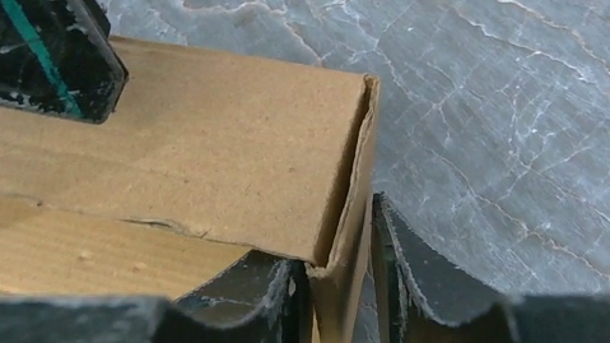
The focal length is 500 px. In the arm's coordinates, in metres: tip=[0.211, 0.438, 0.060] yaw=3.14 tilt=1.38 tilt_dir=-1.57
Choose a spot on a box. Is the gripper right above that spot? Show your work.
Box: at (227, 154)
Where the gripper would land: (343, 209)
Error right in the picture ≈ -0.024 m
Error up in the picture ≈ -0.004 m
Picture right, in the arm's axes = (cos(yaw), sin(yaw)) = (cos(3.14), sin(3.14)) = (-1.000, 0.002)
Picture up, in the arm's axes = (-sin(yaw), cos(yaw)) = (-0.002, -1.000)
Move = error right × picture right + error up × picture up = -0.024 × (-1.000, 0.002) + (-0.004) × (-0.002, -1.000) = (0.024, 0.004) m
Target = tip + move = (0.211, 0.438) + (0.024, 0.004) = (0.235, 0.442) m
Distance to move = √(0.024² + 0.004²) = 0.024 m
Lined up (within 0.02 m)? 0.024 ≥ 0.02, so no
